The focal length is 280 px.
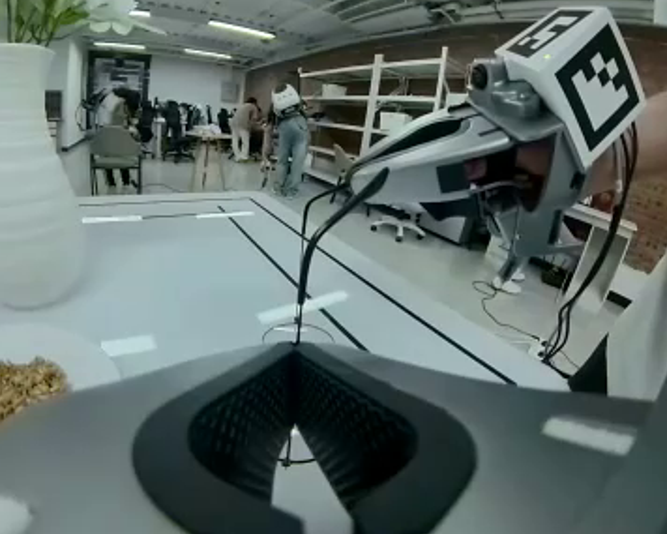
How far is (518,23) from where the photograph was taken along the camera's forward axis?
88.65 inches

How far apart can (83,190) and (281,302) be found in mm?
3585

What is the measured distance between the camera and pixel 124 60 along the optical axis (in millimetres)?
3491

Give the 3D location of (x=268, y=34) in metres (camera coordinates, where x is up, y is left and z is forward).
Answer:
(4.115, 1.060, 3.844)

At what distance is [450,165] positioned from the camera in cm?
15.3

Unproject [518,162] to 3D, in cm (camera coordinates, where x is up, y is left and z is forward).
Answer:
(5.6, -11.1, 14.7)

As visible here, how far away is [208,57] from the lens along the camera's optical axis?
410.4 cm

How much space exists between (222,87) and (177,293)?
5.858 meters

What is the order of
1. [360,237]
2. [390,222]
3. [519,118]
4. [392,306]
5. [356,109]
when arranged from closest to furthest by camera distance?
[519,118] < [392,306] < [360,237] < [390,222] < [356,109]

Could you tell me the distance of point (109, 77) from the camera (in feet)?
11.547

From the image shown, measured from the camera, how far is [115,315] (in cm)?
19.3

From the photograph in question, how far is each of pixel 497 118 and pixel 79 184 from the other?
4.027 metres

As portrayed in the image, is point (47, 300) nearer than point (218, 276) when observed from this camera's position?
Yes

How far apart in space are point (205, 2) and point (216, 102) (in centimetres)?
192.0

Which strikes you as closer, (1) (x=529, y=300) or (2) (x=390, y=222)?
(1) (x=529, y=300)

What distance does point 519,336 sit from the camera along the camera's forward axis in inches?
65.80

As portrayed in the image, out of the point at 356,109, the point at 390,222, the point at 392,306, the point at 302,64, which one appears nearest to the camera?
the point at 392,306

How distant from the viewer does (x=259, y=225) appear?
418 mm

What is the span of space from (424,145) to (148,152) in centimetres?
554.5

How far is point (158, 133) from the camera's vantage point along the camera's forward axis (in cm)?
400.8

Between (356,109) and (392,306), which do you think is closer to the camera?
(392,306)

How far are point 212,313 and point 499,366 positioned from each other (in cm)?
24.9

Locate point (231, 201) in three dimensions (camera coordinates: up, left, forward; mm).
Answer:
(121, 193, 499)
